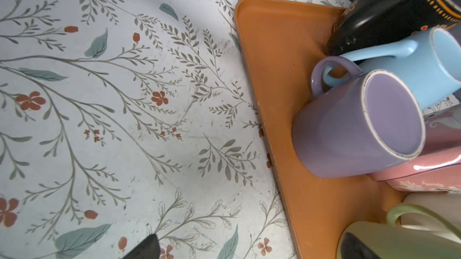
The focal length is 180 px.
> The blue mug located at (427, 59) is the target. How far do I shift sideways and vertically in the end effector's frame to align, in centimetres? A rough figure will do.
Aligning the claw with the blue mug located at (427, 59) in gripper coordinates takes 16 centimetres to the right and 7 centimetres up.
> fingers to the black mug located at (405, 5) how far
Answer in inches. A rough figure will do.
Measured from the fingertips, the black mug located at (405, 5) is 11 inches away.
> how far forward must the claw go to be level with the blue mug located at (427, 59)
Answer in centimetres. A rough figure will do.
The blue mug located at (427, 59) lies ahead of the gripper tips, along the gripper axis, by 11 centimetres.
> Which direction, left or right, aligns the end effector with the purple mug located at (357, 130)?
Aligning the TCP with the purple mug located at (357, 130) requires a shift to the right.
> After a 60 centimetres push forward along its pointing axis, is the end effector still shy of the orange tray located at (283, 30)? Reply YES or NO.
NO.
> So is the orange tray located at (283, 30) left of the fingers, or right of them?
Compared with the jaws, the orange tray located at (283, 30) is off to the right.
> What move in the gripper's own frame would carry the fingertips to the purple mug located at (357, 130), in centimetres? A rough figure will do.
In the end effector's own frame, reaching the purple mug located at (357, 130) takes a move of 9 centimetres to the right, 3 centimetres up and 7 centimetres forward.
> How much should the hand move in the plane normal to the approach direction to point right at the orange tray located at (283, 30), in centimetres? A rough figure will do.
To line the gripper up with the orange tray located at (283, 30) in its own frame, it should move 5 centimetres to the right and 10 centimetres up.
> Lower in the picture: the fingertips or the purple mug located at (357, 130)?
The fingertips are lower in the picture.
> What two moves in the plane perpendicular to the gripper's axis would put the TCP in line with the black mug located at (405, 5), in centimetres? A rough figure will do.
The alignment correction needed for the black mug located at (405, 5) in the end effector's frame is 17 centimetres to the right and 12 centimetres up.
